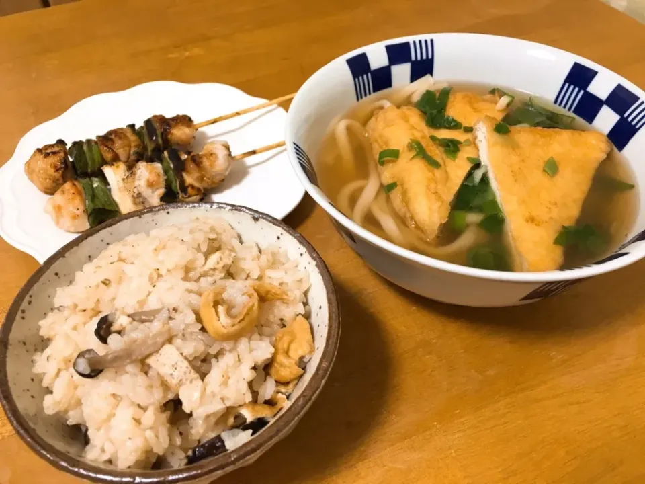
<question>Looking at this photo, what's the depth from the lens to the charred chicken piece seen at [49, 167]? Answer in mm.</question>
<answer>400 millimeters.</answer>
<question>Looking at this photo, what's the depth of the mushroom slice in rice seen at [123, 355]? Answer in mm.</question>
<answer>290 millimeters.</answer>
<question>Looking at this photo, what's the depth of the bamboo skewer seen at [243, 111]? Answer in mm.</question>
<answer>438 millimeters.</answer>
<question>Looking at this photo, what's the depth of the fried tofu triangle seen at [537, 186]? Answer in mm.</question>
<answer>343 millimeters.</answer>
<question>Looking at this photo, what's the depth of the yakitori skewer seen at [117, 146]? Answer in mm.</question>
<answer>420 millimeters.</answer>
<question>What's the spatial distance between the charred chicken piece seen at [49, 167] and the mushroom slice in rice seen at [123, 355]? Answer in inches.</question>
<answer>6.0 inches.</answer>
